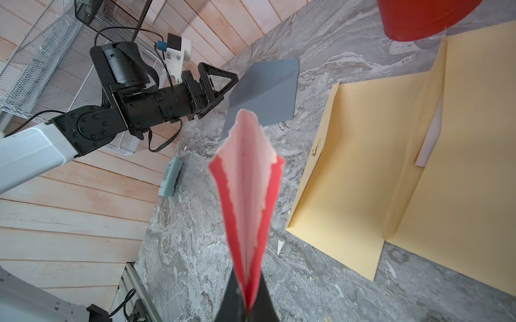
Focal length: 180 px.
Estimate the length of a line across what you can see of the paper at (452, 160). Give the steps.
True span ≈ 22.4 cm
Edge pixels: (452, 36), (452, 269)
Span in the image = 269 - 36 = 233 px
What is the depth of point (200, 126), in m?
0.633
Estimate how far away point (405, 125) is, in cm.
20.2
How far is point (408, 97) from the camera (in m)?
0.210
